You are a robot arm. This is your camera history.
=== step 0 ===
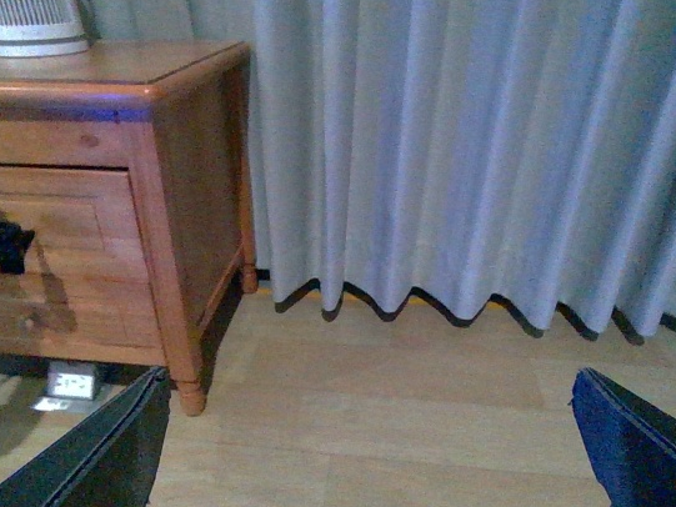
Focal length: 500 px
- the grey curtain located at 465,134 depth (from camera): 33.8 in
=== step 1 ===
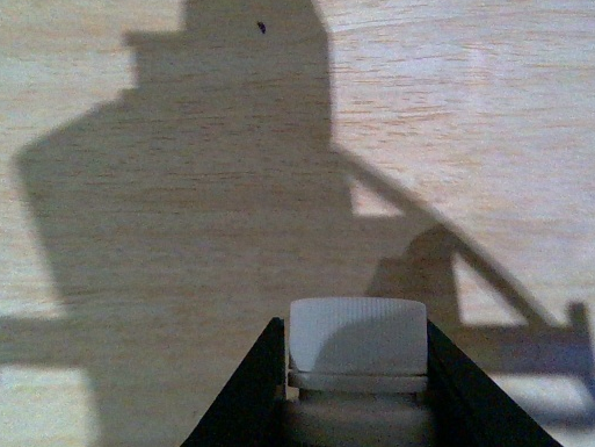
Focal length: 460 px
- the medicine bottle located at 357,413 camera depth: 2.9 in
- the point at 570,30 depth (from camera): 5.7 in
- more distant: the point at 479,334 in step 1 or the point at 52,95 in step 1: The point at 52,95 in step 1
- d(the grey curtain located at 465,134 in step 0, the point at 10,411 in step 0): 34.7 in
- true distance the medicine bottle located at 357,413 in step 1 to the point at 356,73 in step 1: 4.2 in
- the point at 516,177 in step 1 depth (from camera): 5.4 in
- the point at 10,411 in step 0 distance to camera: 30.7 in
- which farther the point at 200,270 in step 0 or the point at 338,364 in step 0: The point at 338,364 in step 0
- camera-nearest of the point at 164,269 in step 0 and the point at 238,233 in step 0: The point at 164,269 in step 0
